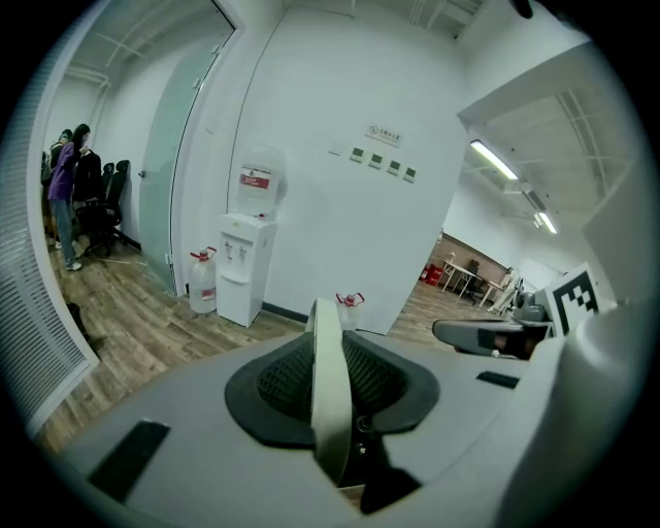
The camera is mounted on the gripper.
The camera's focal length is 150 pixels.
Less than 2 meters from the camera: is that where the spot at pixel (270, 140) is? yes
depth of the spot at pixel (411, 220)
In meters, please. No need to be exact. That's 1.02 meters.
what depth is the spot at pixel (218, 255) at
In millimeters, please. The camera is 879 millimeters from the spot at pixel (218, 255).
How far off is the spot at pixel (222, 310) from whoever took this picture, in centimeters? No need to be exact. 102 centimeters or so.
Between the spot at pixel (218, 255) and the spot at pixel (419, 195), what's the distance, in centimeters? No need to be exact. Somewhere around 142 centimeters.
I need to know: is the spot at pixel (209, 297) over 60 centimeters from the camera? yes
